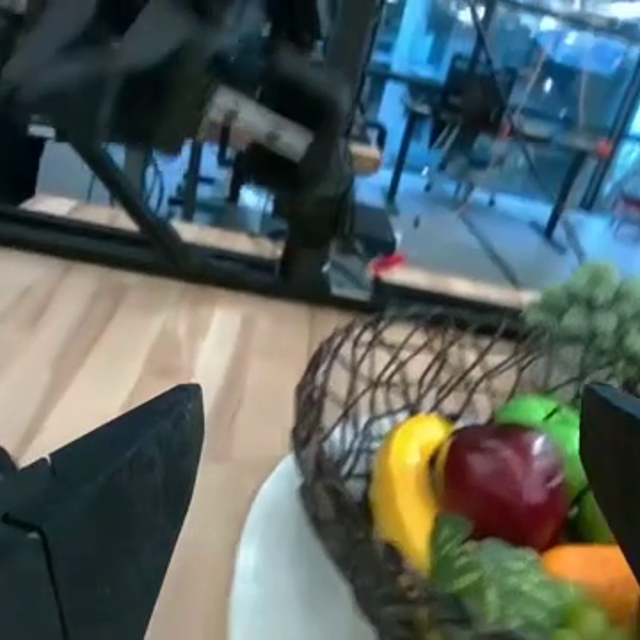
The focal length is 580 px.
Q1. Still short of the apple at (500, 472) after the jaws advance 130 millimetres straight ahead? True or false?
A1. true

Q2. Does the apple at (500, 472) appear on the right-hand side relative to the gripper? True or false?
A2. true

